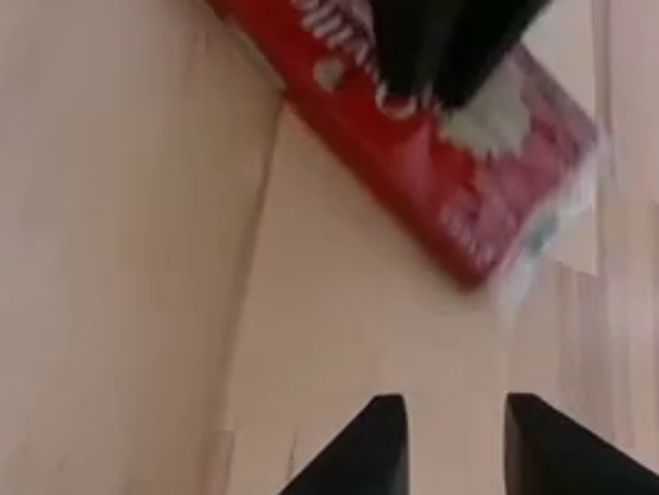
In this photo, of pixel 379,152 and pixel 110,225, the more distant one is pixel 379,152.
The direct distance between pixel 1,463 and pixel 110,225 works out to 6.4 centimetres.
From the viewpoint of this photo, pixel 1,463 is 17.6 centimetres away.
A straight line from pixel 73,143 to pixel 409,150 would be 10.0 centimetres long.
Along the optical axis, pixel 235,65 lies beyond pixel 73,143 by 3.7 centimetres.
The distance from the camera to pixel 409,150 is 25.5 centimetres.
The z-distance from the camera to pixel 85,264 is 20.3 centimetres.
